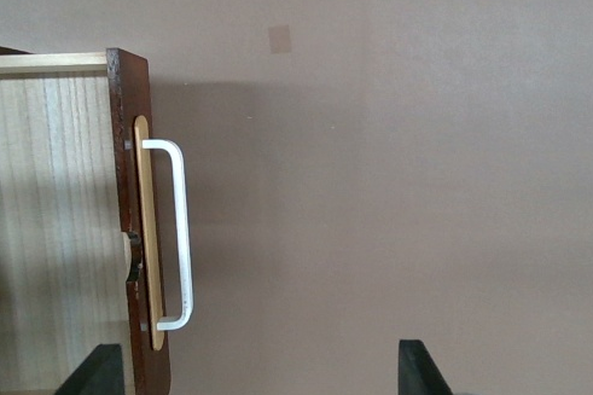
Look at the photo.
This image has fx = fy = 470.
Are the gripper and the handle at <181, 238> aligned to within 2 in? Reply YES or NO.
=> NO
